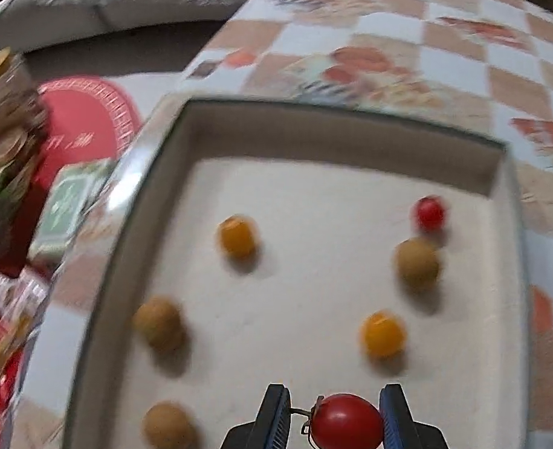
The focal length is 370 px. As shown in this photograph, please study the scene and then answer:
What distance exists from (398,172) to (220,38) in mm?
230

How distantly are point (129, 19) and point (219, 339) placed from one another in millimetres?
1373

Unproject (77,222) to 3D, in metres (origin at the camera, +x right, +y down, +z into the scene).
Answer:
(-0.238, -0.013, 0.402)

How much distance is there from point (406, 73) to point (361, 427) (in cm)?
28.5

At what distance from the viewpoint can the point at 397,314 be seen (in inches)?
7.08

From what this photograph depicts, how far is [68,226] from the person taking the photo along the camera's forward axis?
401 millimetres

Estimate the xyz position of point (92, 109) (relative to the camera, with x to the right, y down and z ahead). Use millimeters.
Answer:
(-345, -226, 615)

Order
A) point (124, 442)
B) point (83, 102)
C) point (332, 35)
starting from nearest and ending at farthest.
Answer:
point (124, 442) < point (332, 35) < point (83, 102)

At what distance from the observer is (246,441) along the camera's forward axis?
85mm

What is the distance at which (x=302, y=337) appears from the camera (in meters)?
0.18

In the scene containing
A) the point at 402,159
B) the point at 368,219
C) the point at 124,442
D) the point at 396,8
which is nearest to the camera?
the point at 124,442

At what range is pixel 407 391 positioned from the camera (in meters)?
0.16

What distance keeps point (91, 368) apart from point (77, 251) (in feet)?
0.31

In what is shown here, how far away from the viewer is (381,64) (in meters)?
0.29

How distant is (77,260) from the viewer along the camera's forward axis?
0.22 metres

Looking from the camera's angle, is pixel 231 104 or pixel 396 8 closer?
pixel 231 104

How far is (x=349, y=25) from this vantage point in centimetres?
33.4

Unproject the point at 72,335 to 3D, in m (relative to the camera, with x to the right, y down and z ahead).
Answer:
(-0.126, 0.060, 0.195)

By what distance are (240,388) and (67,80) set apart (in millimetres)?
806

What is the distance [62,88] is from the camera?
679 mm

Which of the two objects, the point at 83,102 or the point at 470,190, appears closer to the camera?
the point at 470,190

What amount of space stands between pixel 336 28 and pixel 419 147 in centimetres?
18.6

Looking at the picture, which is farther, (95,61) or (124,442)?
(95,61)
